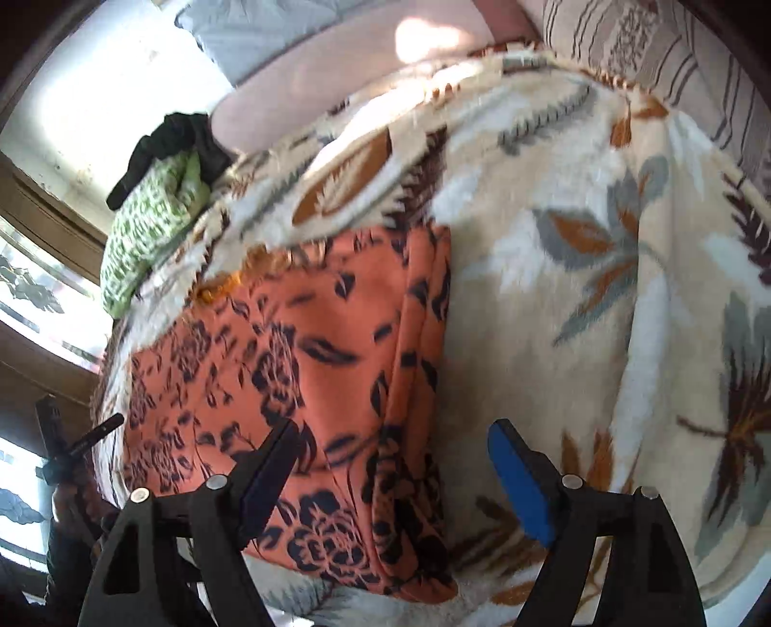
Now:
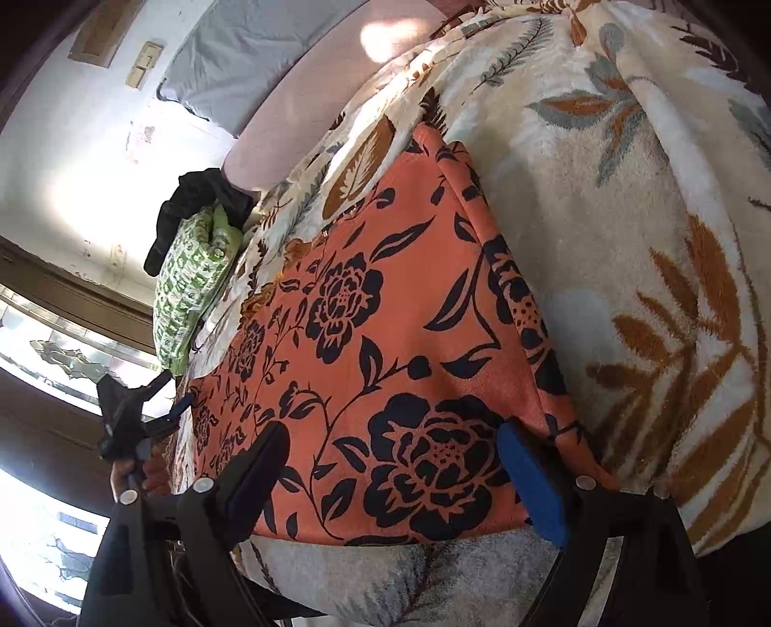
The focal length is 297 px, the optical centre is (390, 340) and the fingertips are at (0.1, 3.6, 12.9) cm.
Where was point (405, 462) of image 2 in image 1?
[318, 533]
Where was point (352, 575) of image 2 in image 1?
[273, 576]
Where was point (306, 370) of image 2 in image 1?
[248, 419]
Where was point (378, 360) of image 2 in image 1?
[308, 448]
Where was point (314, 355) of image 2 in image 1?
[258, 410]
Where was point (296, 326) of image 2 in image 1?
[242, 364]
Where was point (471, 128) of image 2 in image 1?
[465, 202]
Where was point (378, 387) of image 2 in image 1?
[310, 473]
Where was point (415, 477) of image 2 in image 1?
[322, 546]
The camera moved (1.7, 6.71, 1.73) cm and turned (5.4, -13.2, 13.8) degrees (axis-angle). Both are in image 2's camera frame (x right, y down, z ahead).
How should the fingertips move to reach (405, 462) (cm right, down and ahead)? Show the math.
In image 1: (318, 533)
Lens distortion: too large to triangulate
Depth ≈ 11.9 cm
Right of the camera ≈ 0.6 cm
Down from the camera ≈ 5.2 cm
Offset = (right, down, depth) − fingertips = (0.6, 5.2, 11.9) − (0.1, 3.6, 12.9) = (0.5, 1.6, -1.0) cm
Between the fingers? maybe
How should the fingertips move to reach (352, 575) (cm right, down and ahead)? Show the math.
In image 1: (273, 576)
Lens distortion: too large to triangulate
Depth ≈ 14.0 cm
Right of the camera ≈ -2.4 cm
Down from the camera ≈ 14.6 cm
Offset = (right, down, depth) − fingertips = (-2.4, 14.6, 14.0) − (0.1, 3.6, 12.9) = (-2.5, 11.0, 1.1) cm
Between the fingers? no
